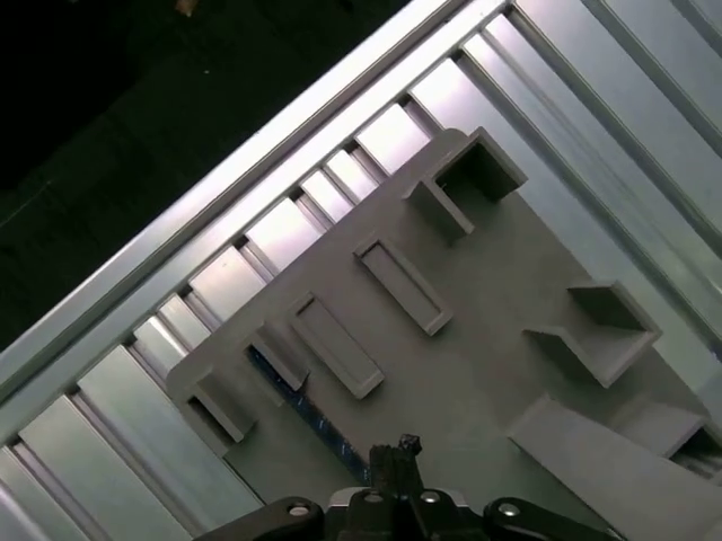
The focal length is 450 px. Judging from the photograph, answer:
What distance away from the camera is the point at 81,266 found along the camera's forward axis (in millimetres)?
1030

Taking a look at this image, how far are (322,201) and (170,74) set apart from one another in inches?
39.38

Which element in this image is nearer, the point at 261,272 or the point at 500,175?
the point at 500,175

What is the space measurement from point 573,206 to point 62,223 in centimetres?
112.7

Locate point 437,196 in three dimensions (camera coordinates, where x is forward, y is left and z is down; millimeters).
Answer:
(198, -34, -35)

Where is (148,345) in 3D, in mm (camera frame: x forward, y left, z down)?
(237, 112, 37)

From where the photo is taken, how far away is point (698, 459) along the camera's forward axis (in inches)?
8.35

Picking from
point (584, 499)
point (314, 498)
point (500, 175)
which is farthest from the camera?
point (314, 498)

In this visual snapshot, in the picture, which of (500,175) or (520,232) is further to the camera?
(520,232)

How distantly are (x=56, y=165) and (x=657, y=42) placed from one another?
46.20 inches

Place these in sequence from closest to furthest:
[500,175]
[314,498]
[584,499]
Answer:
[584,499] → [500,175] → [314,498]

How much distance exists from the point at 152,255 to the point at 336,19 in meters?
1.015

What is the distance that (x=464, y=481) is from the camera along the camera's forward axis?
23.5 centimetres

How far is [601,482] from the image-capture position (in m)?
0.155

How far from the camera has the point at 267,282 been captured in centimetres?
24.0

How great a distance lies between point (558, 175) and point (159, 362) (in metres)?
0.240

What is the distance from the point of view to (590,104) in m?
0.249

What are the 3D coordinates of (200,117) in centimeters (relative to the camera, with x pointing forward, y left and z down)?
(103.8, 37.1, -37.1)

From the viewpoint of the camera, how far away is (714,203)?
24.9 centimetres

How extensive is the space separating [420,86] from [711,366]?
0.226 metres

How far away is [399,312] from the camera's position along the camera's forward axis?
0.767 ft

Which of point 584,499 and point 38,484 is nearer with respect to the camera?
point 584,499

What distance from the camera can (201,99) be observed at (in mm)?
1039
